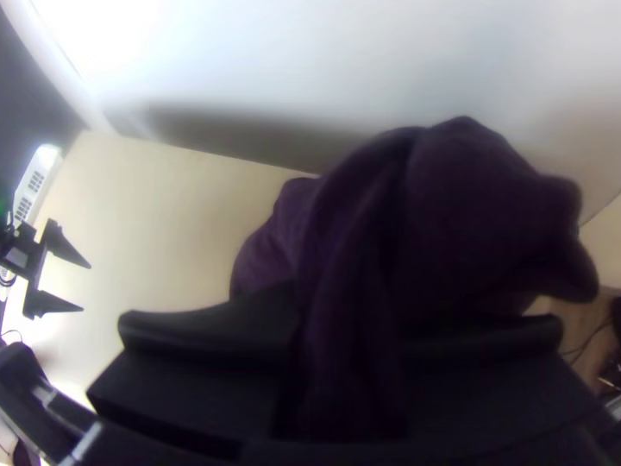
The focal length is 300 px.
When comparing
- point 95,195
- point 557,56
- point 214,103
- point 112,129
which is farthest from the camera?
point 112,129

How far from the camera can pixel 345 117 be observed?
0.574 m

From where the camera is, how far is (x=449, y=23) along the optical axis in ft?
0.968

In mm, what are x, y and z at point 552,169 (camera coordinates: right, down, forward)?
(493, -116, 448)

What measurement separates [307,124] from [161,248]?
41.0 cm

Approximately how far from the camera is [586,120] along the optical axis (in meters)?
0.308

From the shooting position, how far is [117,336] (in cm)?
41.3

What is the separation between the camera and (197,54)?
0.540m

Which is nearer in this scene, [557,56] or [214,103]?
[557,56]

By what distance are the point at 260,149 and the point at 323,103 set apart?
1.035 feet

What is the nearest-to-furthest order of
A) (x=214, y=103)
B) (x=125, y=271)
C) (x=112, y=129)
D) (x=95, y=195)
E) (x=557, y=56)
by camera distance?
(x=557, y=56) < (x=125, y=271) < (x=95, y=195) < (x=214, y=103) < (x=112, y=129)

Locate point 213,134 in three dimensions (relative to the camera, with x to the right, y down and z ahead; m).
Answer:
(-0.306, -0.296, 0.847)

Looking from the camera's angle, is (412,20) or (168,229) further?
(168,229)

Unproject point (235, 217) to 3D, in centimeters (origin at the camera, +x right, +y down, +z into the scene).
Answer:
(-11.7, -2.1, 44.8)

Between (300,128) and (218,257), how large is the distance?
383 mm

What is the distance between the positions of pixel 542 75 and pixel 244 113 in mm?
652

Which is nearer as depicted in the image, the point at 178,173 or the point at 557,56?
the point at 557,56

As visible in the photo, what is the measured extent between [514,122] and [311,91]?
39.1 centimetres

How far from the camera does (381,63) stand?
1.353 ft

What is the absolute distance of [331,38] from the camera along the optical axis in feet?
1.314

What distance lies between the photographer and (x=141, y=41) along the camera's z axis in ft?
1.791

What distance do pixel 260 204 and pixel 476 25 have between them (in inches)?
16.23

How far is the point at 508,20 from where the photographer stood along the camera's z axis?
244 millimetres
